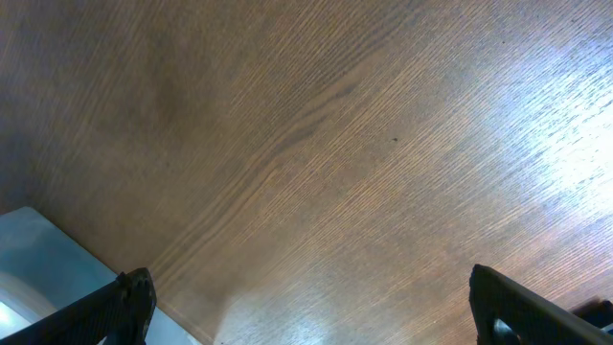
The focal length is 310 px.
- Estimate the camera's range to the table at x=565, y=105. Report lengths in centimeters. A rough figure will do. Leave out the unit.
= 24
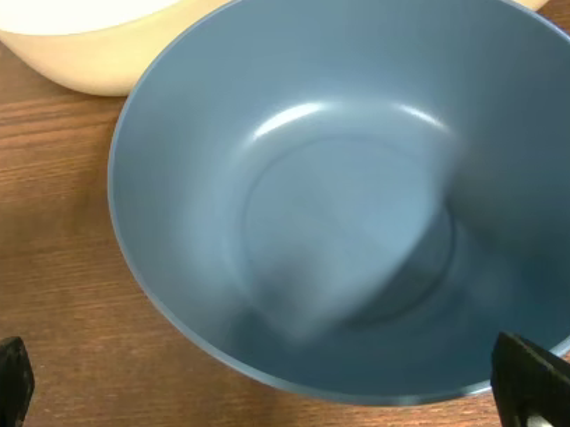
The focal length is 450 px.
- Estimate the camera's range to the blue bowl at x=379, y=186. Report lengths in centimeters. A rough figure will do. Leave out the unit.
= 22
